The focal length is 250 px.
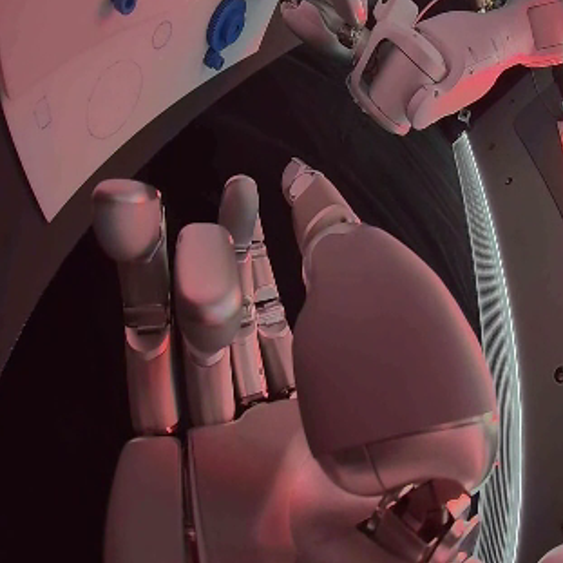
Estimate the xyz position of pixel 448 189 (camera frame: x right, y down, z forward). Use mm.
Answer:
(1323, -579, 1592)

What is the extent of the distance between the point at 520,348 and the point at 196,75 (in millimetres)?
1585

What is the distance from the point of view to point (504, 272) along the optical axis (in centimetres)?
114.1

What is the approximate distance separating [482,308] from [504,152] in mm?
1294

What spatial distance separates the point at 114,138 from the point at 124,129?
1.2 centimetres

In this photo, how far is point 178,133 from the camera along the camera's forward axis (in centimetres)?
33.0

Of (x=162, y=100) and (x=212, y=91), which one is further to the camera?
(x=212, y=91)

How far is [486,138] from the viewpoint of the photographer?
172.1 cm

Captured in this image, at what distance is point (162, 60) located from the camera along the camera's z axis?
0.599 feet

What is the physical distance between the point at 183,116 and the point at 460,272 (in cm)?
158.0

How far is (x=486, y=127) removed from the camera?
176.0 cm

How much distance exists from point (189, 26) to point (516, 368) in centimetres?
158.2

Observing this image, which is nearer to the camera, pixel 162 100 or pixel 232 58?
pixel 162 100

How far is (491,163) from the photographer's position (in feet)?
5.144

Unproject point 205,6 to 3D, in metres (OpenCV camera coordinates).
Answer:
(-0.085, -0.216, 0.177)

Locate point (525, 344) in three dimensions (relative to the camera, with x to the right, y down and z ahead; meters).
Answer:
(1.267, 0.308, 0.860)

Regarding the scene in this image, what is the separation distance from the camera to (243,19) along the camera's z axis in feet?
0.733

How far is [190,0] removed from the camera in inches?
6.16

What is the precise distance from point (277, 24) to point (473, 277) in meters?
1.676

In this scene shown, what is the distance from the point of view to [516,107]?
1.420m
